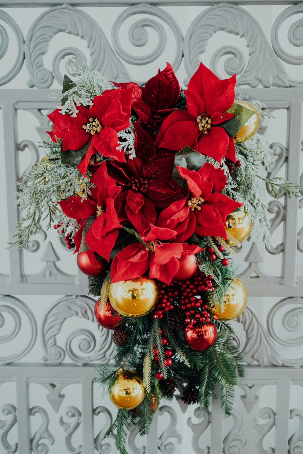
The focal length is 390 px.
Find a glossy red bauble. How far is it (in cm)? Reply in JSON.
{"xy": [201, 337], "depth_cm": 69.2}
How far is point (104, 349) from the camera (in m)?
0.893
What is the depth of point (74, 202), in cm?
61.9
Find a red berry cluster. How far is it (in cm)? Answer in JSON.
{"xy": [166, 353], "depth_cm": 70.1}
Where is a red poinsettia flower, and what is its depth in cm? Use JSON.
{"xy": [144, 183], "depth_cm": 60.7}
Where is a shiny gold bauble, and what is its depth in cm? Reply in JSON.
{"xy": [134, 296], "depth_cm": 62.7}
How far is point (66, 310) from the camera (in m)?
0.889
